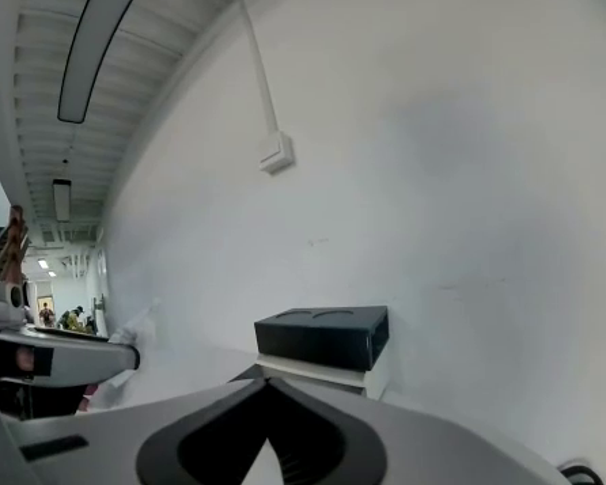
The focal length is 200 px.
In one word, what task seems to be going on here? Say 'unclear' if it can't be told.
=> Unclear
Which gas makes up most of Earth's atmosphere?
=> Nitrogen
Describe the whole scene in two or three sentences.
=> The view is dominated by a plain pale wall, with a dark box resting on something white near the bottom and part of a gripper in the foreground. A small white fitting with a conduit running up from it is mounted on the wall. On the left, the room stretches away under a white ceiling with long lights, and people are visible far off.
depth of the point at (135, 200)
=> 1288 millimetres
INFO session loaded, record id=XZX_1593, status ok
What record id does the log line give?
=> The record id is XZX_1593.
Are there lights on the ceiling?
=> Yes, there are.
